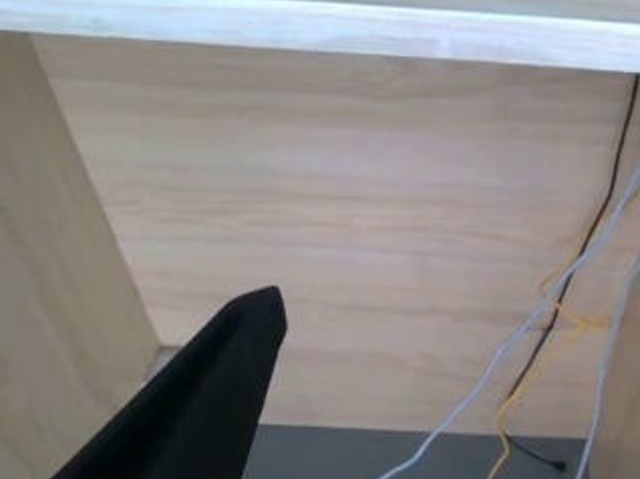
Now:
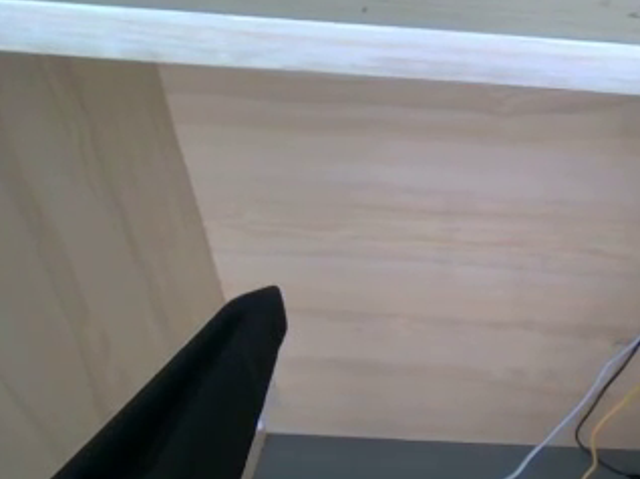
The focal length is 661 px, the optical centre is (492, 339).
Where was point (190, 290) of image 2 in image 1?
[86, 273]
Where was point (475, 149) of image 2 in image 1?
[358, 133]
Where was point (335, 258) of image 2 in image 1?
[236, 243]
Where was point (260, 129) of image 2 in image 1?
[146, 114]
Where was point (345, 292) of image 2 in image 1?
[251, 277]
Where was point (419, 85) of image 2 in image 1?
[294, 69]
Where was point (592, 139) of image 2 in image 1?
[471, 123]
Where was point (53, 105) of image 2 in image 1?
out of view
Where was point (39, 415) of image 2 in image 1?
out of view
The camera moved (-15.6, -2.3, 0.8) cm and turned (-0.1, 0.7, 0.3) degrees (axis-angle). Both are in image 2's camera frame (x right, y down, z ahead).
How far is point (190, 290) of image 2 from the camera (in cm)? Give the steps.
Match in image 1: (86, 273)
Lens distortion: small
Corrected for the turn = (86, 273) rotated by (0.1, -0.7, -0.3) degrees = (74, 273)
Parallax in x = 74 − 190 = -116 px
Pixels from centre = 74 − 492 = -418 px
Depth = (focal length × move right − pixels from centre × move ahead) / parallax = (661 × (-15.6) − (-418) × 0.8) / (-116) = (-10311.6 − (-334.4)) / (-116) = -9977.2 / (-116) = 86.0 cm
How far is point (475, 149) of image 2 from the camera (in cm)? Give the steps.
Match in image 1: (358, 133)
Lens distortion: small
Corrected for the turn = (358, 133) rotated by (0.1, -0.7, -0.3) degrees = (348, 132)
Parallax in x = 348 − 475 = -127 px
Pixels from centre = 348 − 492 = -144 px
Depth = (focal length × move right − pixels from centre × move ahead) / parallax = (661 × (-15.6) − (-144) × 0.8) / (-127) = (-10311.6 − (-115.2)) / (-127) = -10196.4 / (-127) = 80.3 cm
